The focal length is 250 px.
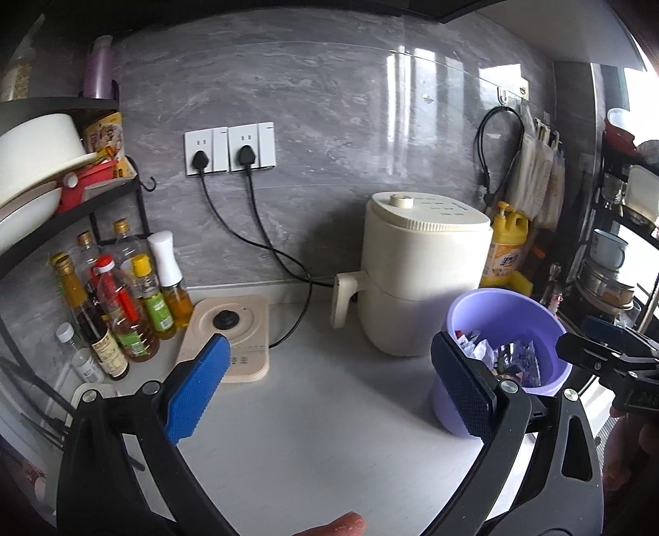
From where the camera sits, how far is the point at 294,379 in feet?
1.28

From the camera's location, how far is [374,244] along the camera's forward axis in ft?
1.30

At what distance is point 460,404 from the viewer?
0.242 ft

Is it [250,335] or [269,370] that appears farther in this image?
[250,335]

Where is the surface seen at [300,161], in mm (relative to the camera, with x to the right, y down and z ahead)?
(-54, -197, 453)

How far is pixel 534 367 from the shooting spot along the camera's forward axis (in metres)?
0.26

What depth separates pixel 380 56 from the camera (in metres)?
0.37

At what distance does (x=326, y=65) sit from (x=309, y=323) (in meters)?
0.52

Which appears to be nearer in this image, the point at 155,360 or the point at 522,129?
the point at 155,360

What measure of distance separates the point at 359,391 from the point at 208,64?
0.64 meters

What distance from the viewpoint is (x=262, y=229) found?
49.9 centimetres

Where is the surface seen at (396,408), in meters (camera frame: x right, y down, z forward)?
(0.104, 0.222, 0.337)

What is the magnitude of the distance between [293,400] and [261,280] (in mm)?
288

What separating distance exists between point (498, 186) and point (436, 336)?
646 mm

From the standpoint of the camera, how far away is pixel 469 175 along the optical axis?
52.5cm

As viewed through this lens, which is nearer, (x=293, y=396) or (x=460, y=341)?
(x=460, y=341)

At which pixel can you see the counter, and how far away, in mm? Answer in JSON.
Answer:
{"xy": [330, 412], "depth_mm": 335}

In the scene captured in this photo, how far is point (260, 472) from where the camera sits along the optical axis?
9.47 inches
